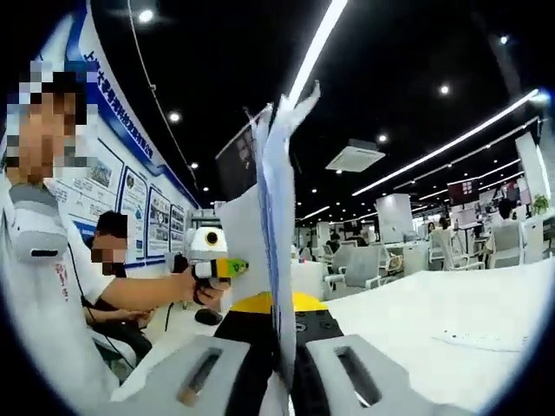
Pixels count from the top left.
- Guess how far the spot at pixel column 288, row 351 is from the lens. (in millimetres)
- About 62 mm.
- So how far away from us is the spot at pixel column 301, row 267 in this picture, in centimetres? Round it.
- That's 206 cm.
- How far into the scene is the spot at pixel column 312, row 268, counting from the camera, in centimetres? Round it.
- The depth is 208 cm.
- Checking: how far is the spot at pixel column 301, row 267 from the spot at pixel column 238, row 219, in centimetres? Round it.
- Around 197 cm.
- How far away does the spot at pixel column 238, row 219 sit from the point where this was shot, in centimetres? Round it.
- Looks like 23 cm.
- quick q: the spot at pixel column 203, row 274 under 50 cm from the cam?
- yes
